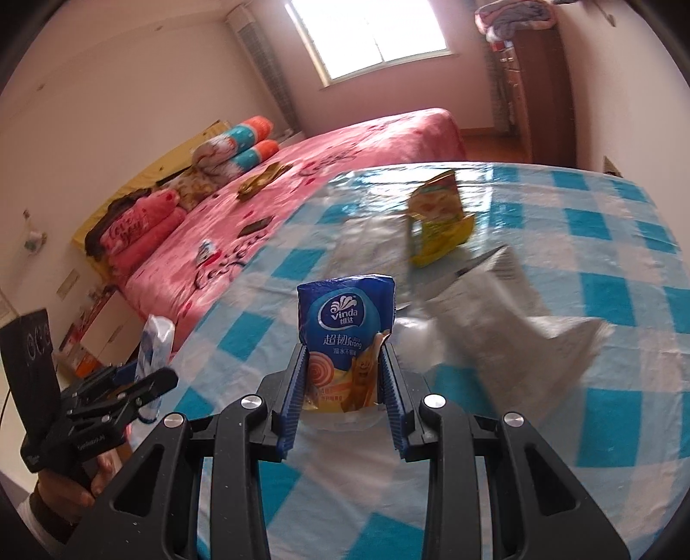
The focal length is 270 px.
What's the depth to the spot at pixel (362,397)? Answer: 10.7 centimeters
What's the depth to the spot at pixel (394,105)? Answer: 218.6 centimeters
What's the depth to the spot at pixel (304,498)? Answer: 13.3 centimeters
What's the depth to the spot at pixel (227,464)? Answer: 4.8 centimeters
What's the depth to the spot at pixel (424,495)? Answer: 11.5 centimeters
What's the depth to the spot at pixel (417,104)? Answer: 208.2 centimeters
